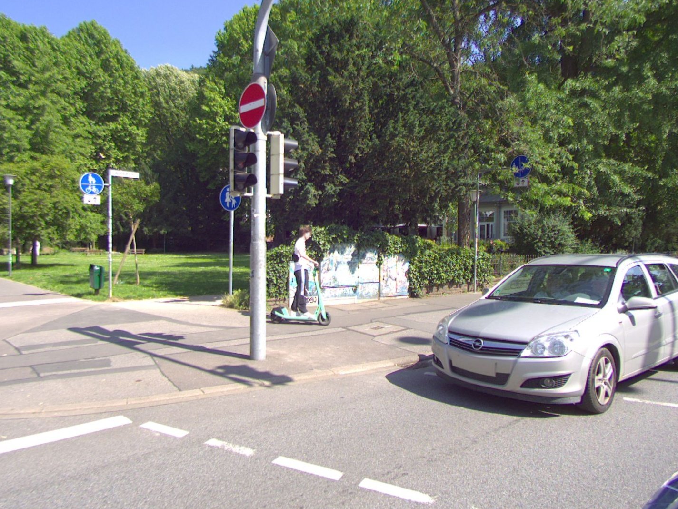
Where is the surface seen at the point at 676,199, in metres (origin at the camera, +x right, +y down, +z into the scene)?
(13.98, -2.22, 20.99)

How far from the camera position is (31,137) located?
2635 centimetres

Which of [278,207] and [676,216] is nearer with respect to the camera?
[278,207]

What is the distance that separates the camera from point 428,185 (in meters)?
12.4

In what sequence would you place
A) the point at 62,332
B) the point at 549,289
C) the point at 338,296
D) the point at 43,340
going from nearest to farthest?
the point at 549,289, the point at 43,340, the point at 62,332, the point at 338,296

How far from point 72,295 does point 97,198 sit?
3149mm

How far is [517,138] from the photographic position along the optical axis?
47.7ft

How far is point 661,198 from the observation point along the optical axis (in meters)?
22.2

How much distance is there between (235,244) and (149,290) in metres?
58.3

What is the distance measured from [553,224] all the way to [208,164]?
49.8 meters

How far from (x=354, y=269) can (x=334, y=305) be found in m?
1.10

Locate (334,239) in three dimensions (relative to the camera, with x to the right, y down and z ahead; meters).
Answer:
(-0.12, -0.36, 11.47)

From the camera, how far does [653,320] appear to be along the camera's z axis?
5.46m

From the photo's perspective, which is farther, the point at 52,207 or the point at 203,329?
the point at 52,207

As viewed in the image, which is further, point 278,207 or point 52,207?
point 52,207

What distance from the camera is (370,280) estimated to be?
12.4 metres

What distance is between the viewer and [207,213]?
6594cm

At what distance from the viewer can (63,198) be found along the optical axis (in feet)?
78.7

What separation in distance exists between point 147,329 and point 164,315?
4.72 feet

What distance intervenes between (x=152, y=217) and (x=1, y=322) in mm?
53816

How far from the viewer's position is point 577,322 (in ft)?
15.7

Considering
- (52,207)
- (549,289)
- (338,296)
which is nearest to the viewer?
(549,289)

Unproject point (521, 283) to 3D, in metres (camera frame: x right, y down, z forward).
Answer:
(2.23, 0.34, 6.05)
